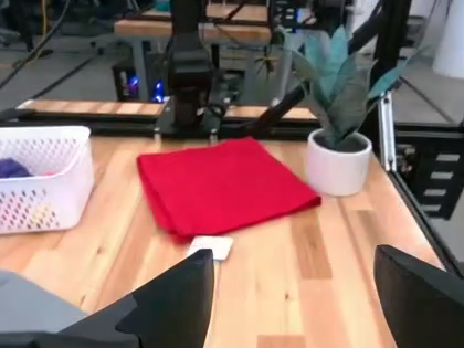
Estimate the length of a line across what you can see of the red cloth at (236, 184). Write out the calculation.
Actual size ≈ 22.8 cm
Opposite edges: (148, 200), (292, 174)
Size in pixels = √((292 − 148)² + (200 − 174)²) = 146 px
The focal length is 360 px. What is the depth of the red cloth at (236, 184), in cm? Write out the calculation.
Distance = focal length × actual size / size in pixels = 360 × 22.8 / 146 = 56.2 cm
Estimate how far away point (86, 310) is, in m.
0.360
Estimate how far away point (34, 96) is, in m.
3.110
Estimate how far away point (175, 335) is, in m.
0.072
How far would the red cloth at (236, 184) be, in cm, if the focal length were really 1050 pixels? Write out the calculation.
Distance = focal length × actual size / size in pixels = 1050 × 22.8 / 146 = 164.0 cm
